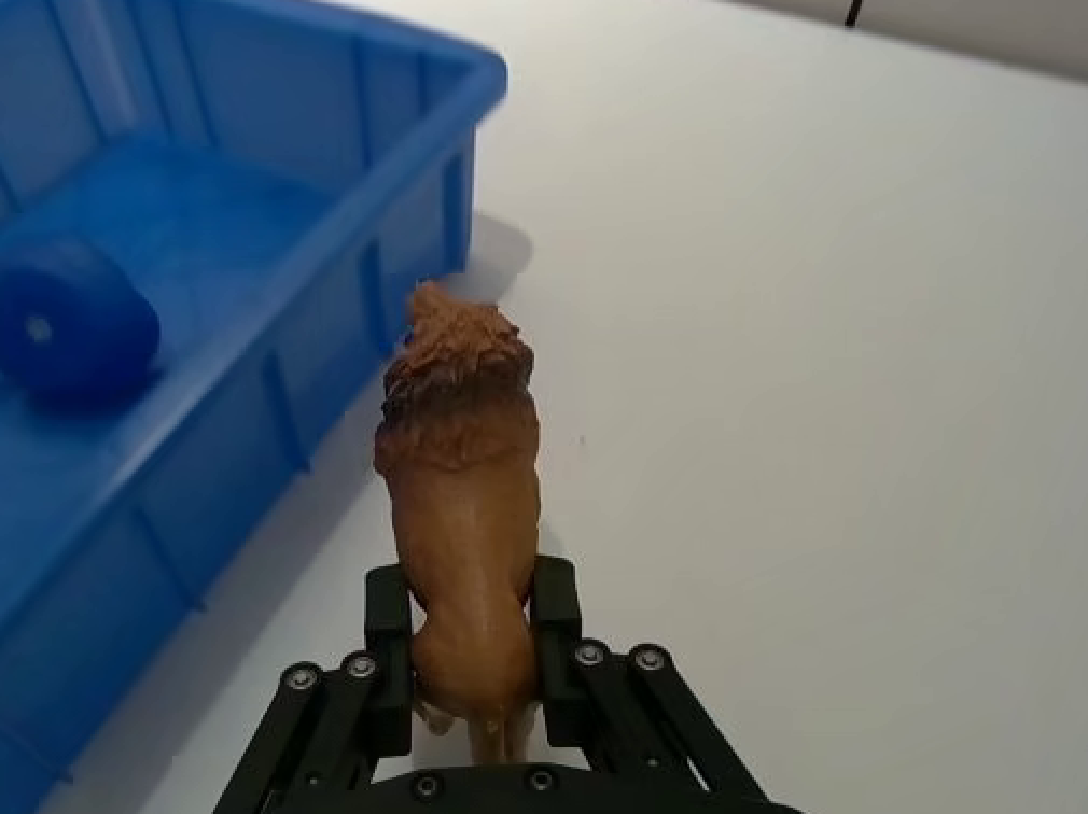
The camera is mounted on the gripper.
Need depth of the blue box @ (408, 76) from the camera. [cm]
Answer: 26.5 centimetres
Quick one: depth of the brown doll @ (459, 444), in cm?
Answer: 16.1 centimetres
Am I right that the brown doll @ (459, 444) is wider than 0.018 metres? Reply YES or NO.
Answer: YES
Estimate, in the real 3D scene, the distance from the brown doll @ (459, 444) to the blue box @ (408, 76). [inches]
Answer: 5.9 inches
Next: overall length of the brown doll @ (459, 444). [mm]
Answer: 80 millimetres
